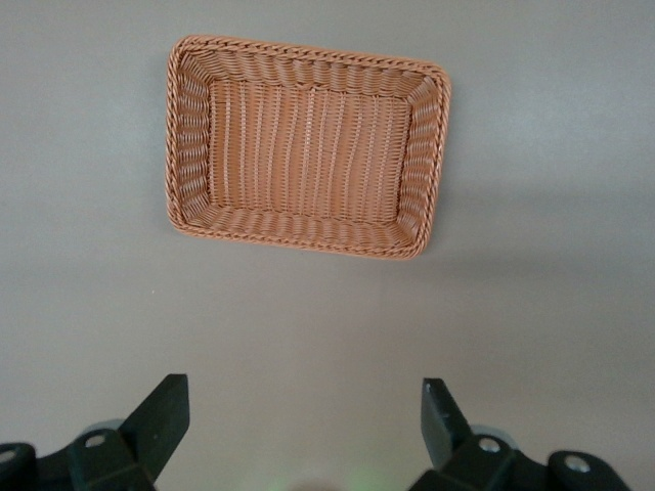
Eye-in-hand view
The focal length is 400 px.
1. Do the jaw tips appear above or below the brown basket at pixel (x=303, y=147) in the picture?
below
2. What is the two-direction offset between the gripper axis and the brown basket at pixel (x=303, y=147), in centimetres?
2.8 centimetres left, 16.9 centimetres up
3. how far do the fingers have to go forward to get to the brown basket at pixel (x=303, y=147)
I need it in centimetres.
40.1 centimetres
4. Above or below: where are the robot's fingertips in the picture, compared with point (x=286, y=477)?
above
